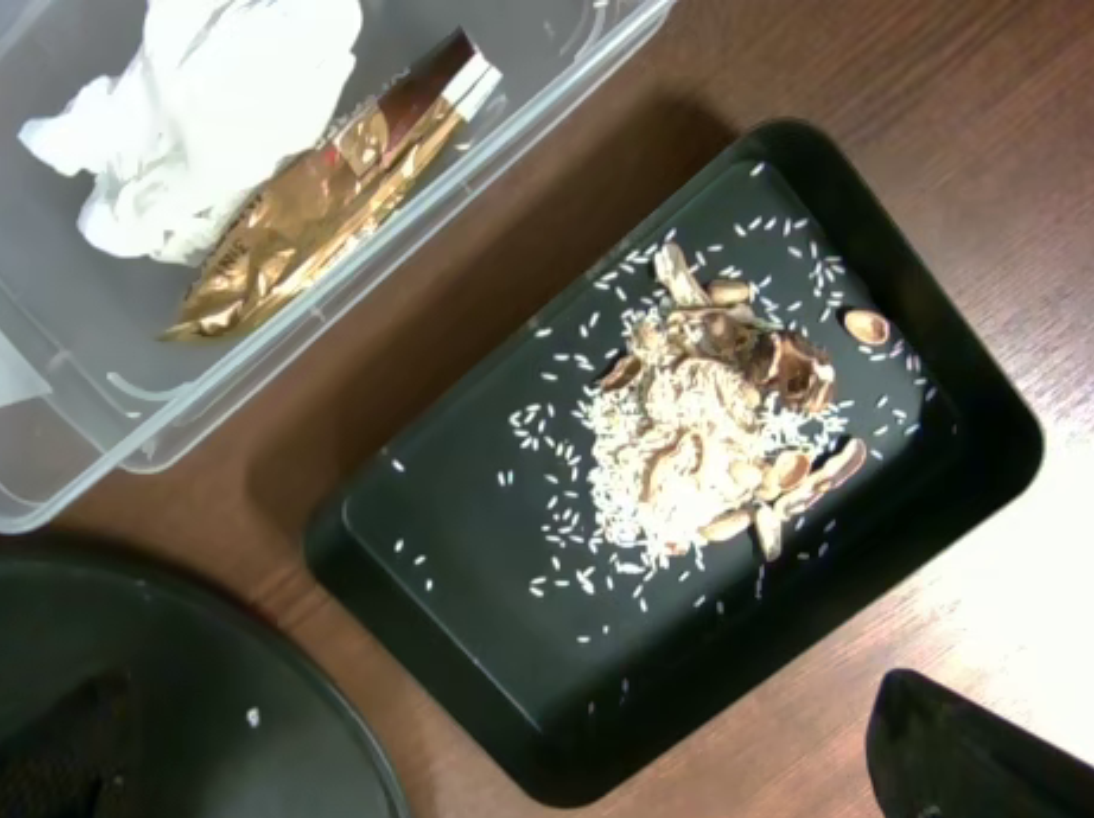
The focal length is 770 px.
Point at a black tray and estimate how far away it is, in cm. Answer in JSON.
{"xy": [577, 676], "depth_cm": 38.2}
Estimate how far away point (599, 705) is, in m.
0.384
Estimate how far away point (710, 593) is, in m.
0.369
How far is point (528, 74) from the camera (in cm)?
32.3
